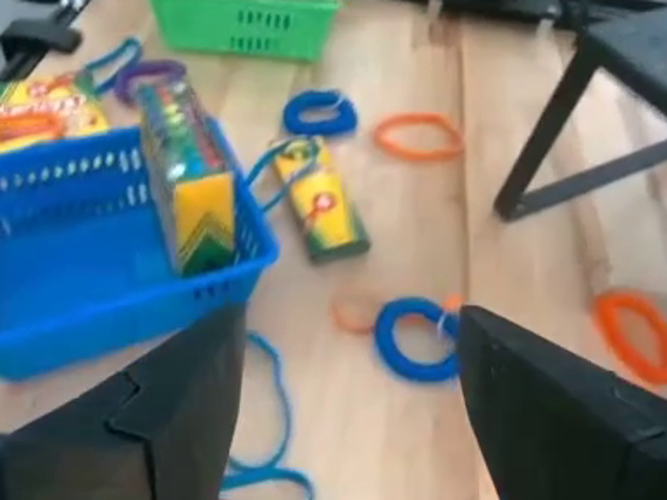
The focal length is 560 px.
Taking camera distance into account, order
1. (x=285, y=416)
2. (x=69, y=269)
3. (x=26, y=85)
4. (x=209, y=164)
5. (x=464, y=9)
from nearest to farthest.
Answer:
(x=209, y=164)
(x=285, y=416)
(x=69, y=269)
(x=26, y=85)
(x=464, y=9)

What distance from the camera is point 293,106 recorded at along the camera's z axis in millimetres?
416

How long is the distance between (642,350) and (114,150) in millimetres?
322

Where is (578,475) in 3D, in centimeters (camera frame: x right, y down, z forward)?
(3.0, 2.7, 7.0)

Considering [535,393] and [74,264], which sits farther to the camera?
[74,264]

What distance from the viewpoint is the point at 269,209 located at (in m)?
0.359

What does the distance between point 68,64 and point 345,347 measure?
12.36 inches

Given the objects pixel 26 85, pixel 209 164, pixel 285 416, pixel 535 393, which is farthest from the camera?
pixel 26 85

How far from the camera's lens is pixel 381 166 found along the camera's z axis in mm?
397

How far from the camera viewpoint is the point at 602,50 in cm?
27.5

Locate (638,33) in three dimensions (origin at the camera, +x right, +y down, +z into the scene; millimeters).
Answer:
(153, -109, 282)

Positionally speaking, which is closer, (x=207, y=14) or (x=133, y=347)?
(x=133, y=347)

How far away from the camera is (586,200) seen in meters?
0.403

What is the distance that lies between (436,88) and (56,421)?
0.446 metres

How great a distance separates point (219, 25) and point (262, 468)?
0.328 m

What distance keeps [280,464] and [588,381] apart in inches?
8.46

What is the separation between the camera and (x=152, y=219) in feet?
1.113

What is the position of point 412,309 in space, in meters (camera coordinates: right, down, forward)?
(0.044, 0.033, 0.315)

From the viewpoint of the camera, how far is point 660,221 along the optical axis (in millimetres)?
399

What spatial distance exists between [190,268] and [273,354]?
2.50 inches

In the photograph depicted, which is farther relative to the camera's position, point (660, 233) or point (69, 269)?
point (660, 233)

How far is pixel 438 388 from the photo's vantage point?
11.76 inches

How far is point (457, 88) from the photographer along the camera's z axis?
0.466 metres
